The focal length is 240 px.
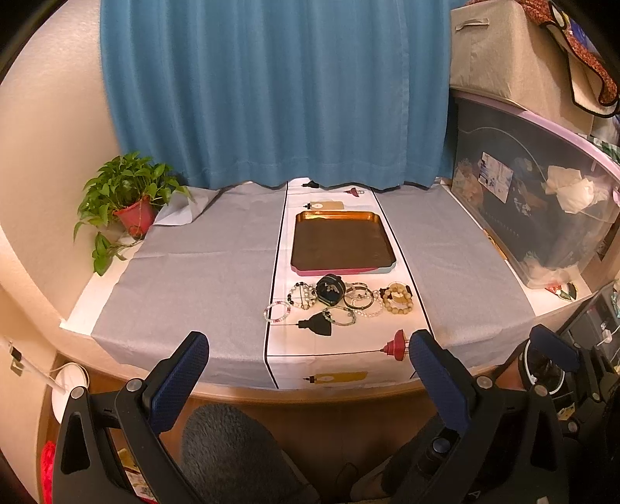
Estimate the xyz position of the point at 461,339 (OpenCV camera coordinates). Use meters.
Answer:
(0.321, 0.160, 0.405)

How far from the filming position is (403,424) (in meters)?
0.693

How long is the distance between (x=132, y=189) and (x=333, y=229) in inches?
26.84

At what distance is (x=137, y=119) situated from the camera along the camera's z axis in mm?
611

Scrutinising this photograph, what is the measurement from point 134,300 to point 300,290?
1.495 ft

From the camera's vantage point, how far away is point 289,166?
2.824 ft

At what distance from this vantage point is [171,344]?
0.428 m

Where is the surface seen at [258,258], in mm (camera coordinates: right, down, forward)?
(-129, -12, 612)

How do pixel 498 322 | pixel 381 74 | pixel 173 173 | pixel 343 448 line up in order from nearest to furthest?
pixel 498 322 < pixel 381 74 < pixel 343 448 < pixel 173 173

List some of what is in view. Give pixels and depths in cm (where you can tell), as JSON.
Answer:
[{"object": "empty dark tray", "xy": [341, 242], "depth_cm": 64.4}, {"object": "clear bead ring", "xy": [277, 311]}, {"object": "blue curtain", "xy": [271, 88], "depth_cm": 62.8}, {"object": "potted plant", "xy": [130, 201], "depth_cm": 63.7}, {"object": "large clear storage bin", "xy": [535, 201]}, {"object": "tan wooden-bead bracelet", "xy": [398, 299]}]

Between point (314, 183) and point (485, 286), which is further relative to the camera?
point (314, 183)

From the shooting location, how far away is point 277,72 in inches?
23.59

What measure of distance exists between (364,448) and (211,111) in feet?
4.261

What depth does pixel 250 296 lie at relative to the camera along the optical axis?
52.1cm

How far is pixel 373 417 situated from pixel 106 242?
3.845 feet

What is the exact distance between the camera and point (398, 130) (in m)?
0.673

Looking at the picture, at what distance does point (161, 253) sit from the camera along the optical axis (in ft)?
2.148
